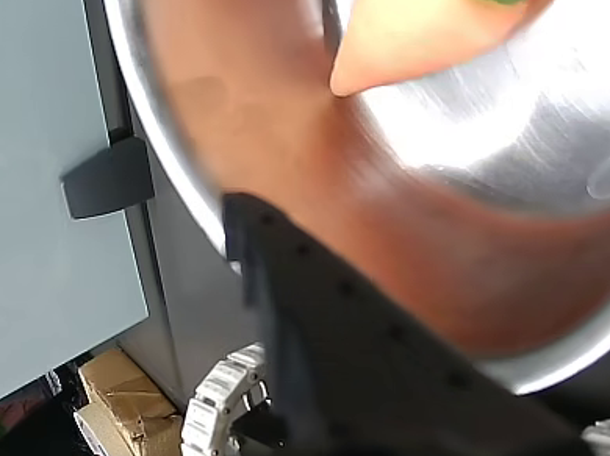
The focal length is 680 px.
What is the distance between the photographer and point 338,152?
0.918ft

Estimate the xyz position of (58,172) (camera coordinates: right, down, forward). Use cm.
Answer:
(-17.8, -4.2, 46.6)

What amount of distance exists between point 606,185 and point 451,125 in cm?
7.0

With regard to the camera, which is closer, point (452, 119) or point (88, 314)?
point (452, 119)

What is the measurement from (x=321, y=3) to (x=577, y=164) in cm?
12.5

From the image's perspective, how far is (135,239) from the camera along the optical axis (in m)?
0.546

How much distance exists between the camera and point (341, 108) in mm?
287

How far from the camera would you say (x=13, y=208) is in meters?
0.452

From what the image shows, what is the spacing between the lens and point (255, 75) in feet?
0.883

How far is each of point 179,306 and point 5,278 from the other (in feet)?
0.484

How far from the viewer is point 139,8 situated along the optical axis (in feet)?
0.783

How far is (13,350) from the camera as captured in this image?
49.9cm

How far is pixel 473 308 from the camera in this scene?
0.710ft

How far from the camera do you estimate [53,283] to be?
0.503 metres

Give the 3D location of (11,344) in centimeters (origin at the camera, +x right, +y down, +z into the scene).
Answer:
(-23.4, 9.2, 49.6)

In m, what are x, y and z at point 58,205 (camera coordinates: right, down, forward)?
(-0.182, -0.018, 0.477)

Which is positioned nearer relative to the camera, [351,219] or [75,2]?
[351,219]

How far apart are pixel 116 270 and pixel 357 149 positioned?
1.053 feet

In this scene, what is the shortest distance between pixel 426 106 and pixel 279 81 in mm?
61

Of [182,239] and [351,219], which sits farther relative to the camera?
[182,239]

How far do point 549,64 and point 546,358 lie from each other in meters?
0.118
